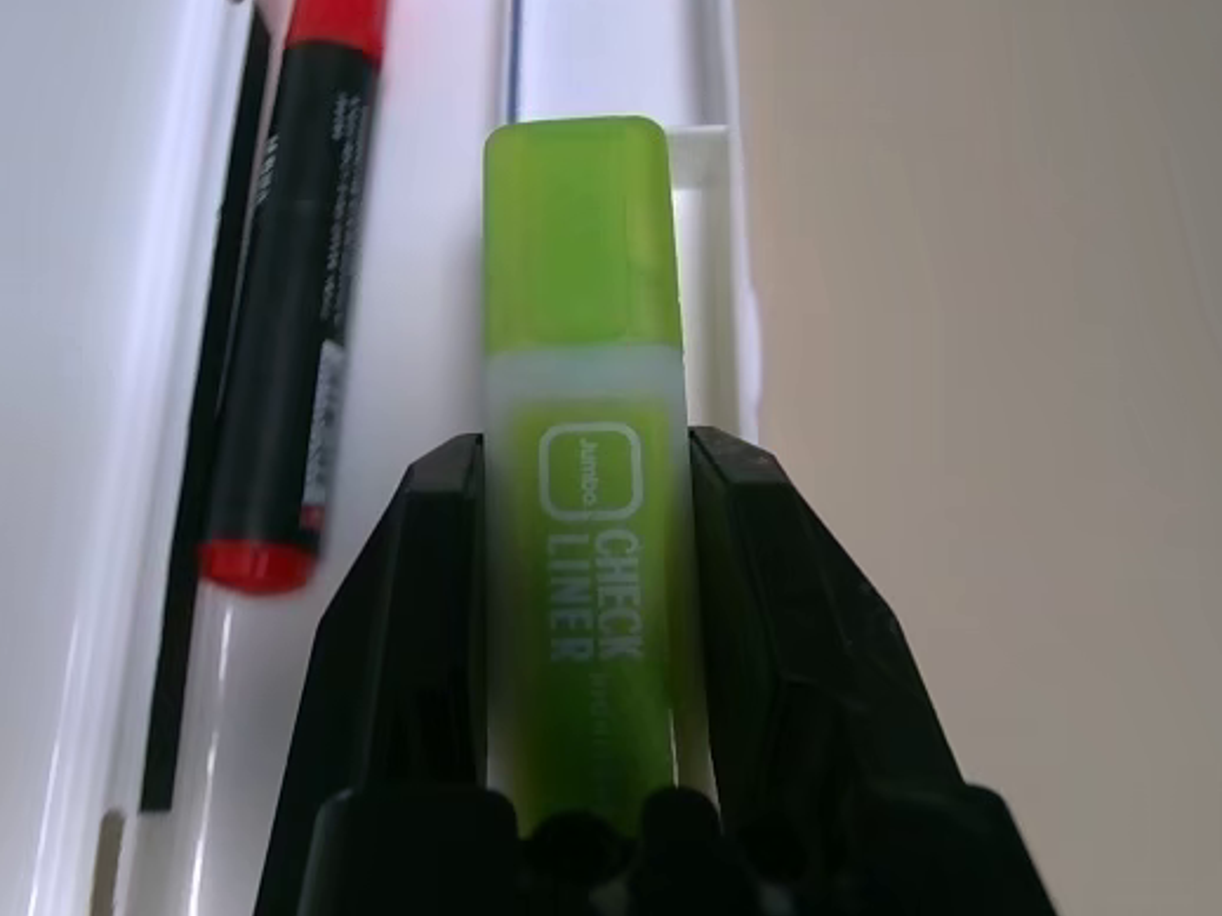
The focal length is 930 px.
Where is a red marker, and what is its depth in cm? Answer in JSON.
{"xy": [295, 262], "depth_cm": 14.8}
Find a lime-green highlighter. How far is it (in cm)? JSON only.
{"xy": [580, 335], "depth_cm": 11.0}
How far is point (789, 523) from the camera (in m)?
0.095
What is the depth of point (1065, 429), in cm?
14.4
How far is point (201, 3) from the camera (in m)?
0.167
